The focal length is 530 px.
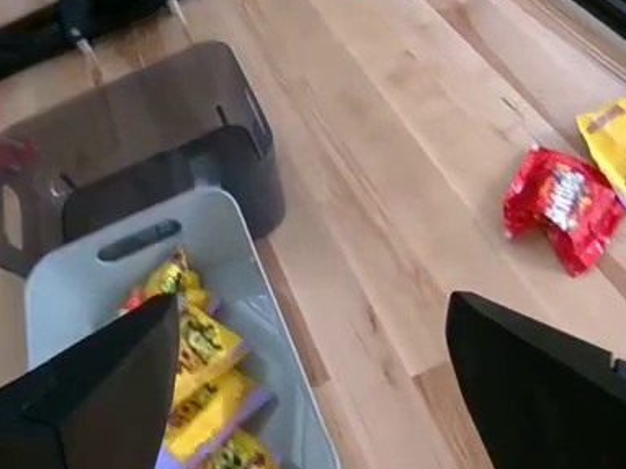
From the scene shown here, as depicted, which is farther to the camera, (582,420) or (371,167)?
(371,167)

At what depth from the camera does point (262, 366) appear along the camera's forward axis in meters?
0.336

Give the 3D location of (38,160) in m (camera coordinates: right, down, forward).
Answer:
(-0.219, -0.059, 0.403)

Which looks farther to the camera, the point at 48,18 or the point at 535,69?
the point at 48,18

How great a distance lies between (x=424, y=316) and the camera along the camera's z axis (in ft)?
1.125

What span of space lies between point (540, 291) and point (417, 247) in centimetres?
8.0

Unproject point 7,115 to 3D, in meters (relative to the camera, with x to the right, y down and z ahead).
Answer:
(-0.317, -0.124, 0.519)

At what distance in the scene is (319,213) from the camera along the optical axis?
396mm

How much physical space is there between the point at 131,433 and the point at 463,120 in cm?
38.8

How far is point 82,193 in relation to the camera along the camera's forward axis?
17.36 inches

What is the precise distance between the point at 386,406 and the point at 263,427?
0.074 meters

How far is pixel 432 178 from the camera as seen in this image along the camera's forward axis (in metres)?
0.394

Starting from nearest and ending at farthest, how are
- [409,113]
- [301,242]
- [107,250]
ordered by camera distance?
[107,250] < [301,242] < [409,113]

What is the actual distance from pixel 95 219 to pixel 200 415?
0.677 feet

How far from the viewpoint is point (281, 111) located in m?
0.456

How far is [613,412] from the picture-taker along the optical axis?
6.5 cm

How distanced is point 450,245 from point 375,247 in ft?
0.164

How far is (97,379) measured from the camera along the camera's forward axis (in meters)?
0.067

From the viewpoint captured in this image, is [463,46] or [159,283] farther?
[463,46]

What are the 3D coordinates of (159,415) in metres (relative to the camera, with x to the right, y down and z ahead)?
(-0.027, 0.032, 0.091)

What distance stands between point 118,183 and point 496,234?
11.89 inches

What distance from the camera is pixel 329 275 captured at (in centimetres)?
36.8

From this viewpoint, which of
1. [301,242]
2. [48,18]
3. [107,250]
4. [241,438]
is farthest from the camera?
[48,18]
